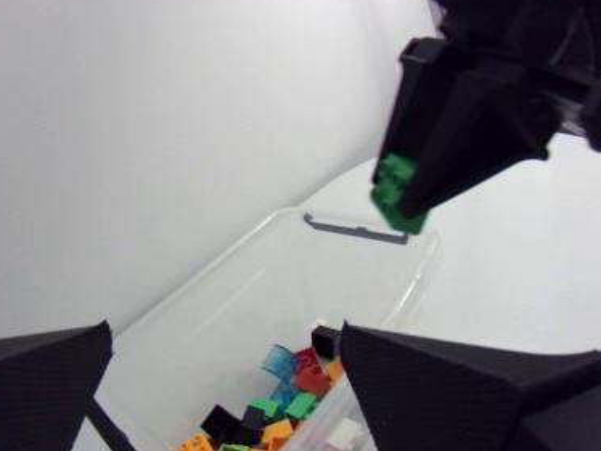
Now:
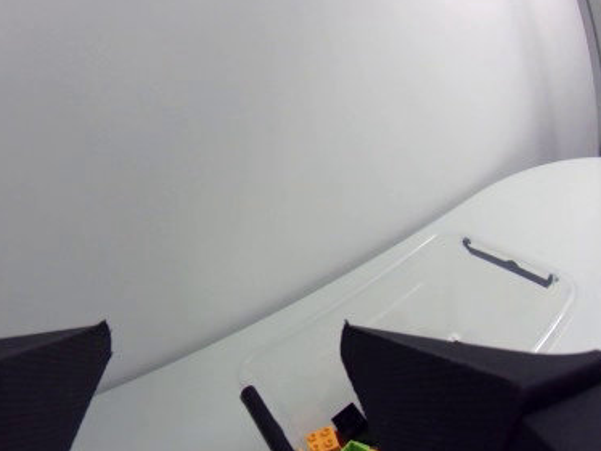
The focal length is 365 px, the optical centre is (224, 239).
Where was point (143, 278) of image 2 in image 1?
out of view
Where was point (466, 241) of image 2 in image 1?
[308, 217]
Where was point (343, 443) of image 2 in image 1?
[216, 449]
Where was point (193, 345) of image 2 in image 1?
hidden
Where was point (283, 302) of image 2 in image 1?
[137, 318]
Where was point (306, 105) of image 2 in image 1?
[136, 111]
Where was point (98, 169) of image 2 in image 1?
out of view
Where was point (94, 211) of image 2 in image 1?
out of view
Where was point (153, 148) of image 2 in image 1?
out of view
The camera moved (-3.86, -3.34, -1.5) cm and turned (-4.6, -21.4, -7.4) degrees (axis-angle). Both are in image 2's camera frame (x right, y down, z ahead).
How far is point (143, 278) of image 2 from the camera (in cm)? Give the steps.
Same point in image 1: out of view, so can't triangulate
Estimated depth ~ 58.8 cm
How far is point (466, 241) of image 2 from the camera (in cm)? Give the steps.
Same point in image 1: (308, 217)
Lens distortion: too large to triangulate
Estimated depth ~ 32.9 cm
